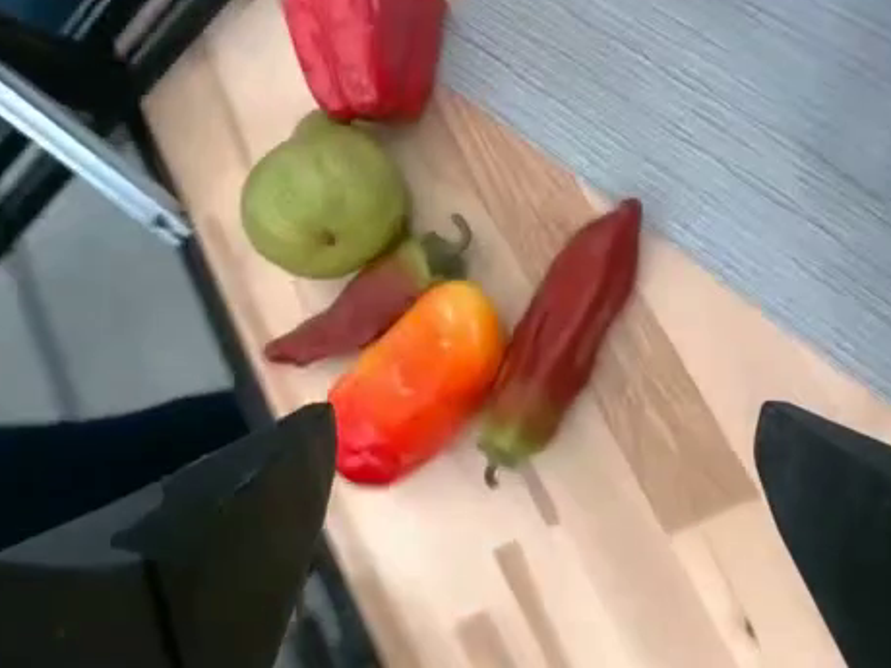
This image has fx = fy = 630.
[request] From the camera's view, to reach the dark red pepper at <564, 328>, which way must the orange pepper at <415, 380> travel horizontally?
[reply] Right
[request] Is the pear within a 400 mm straight-line reach from the fingertips of the gripper? Reply YES or NO.
[reply] YES
[request] To bring the pear over to the dark red pepper at <564, 328>, does the robot need to move it down or up in the image?
[reply] Down
[request] To drag the orange pepper at <415, 380> across to the pear, does it go up or down in the image?
[reply] Up
